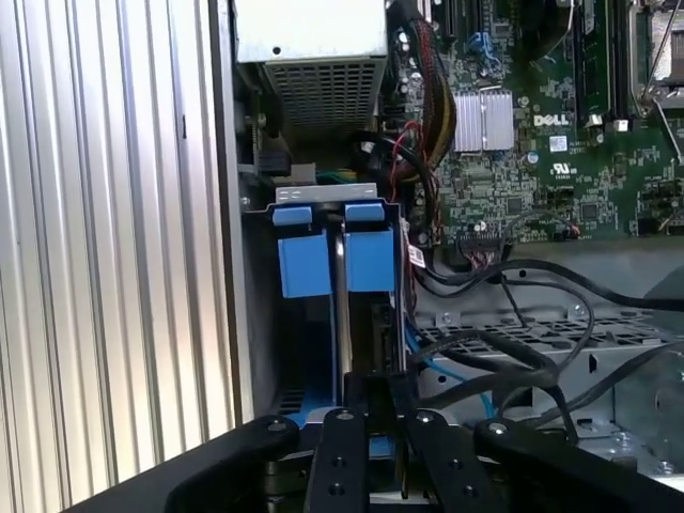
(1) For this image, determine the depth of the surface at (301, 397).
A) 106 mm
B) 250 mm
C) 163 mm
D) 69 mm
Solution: B)
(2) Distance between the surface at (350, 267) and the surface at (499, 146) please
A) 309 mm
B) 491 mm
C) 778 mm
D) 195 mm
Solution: D)
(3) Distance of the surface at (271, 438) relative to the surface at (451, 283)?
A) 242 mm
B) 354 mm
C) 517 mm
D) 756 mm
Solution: A)
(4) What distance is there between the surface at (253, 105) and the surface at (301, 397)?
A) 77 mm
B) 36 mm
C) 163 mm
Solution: C)
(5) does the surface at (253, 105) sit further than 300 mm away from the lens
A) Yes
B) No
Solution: B)
